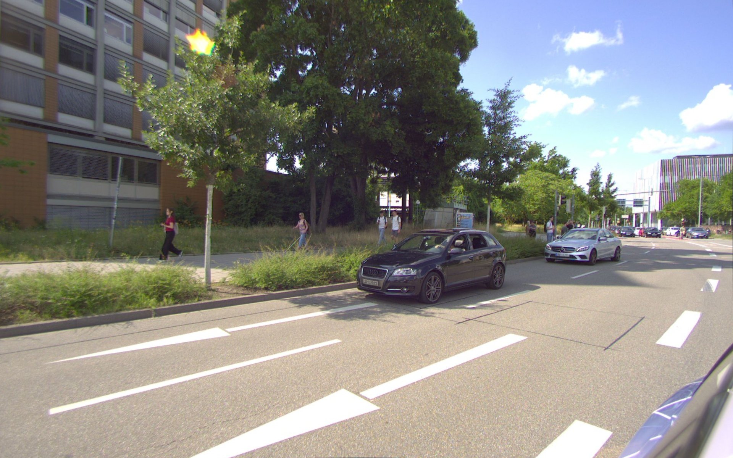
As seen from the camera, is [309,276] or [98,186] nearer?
[309,276]

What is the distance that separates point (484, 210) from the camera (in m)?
57.0

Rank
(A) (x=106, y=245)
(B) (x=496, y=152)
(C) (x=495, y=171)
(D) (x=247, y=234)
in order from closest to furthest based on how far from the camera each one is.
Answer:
1. (A) (x=106, y=245)
2. (B) (x=496, y=152)
3. (C) (x=495, y=171)
4. (D) (x=247, y=234)

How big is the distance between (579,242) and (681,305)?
8.29m

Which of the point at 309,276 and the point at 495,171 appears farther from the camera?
the point at 495,171

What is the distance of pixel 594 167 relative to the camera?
2962cm

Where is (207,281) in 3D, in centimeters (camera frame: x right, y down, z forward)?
(-315, 112, 773)

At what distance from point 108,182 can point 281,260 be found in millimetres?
16742

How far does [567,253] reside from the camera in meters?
15.1

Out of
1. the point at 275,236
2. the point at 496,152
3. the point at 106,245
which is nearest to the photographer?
the point at 106,245

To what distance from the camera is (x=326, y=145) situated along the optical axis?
18.3m

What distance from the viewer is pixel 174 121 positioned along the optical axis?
6.41 metres

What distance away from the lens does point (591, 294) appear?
8.38 metres

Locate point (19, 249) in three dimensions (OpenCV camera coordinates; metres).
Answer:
(-9.95, 0.70, 11.02)

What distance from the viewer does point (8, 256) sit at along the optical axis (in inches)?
406

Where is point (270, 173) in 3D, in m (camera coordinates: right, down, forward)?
(-7.64, -4.16, 31.84)

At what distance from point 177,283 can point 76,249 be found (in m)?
6.98

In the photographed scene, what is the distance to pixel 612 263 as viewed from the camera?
599 inches

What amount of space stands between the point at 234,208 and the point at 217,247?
1342 centimetres

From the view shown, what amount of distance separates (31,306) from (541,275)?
11.9 metres

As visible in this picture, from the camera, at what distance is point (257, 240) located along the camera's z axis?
55.1ft

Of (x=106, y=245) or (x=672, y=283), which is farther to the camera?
(x=106, y=245)

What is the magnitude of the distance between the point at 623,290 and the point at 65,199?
913 inches
